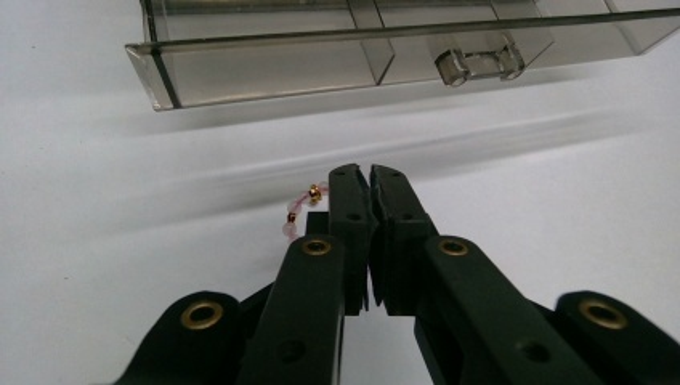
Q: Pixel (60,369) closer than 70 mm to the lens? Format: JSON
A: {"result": false}
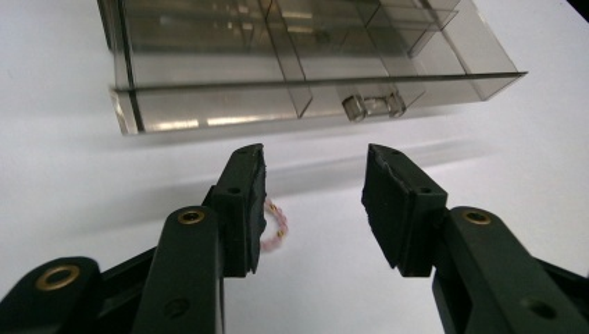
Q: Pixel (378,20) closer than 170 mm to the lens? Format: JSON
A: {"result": false}
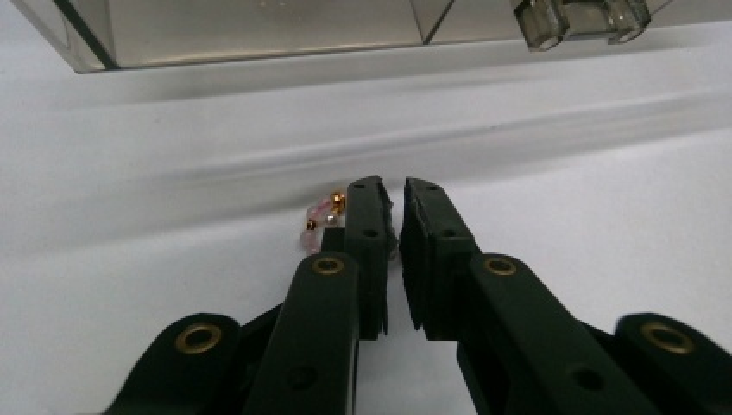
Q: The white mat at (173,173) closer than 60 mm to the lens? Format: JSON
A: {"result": false}
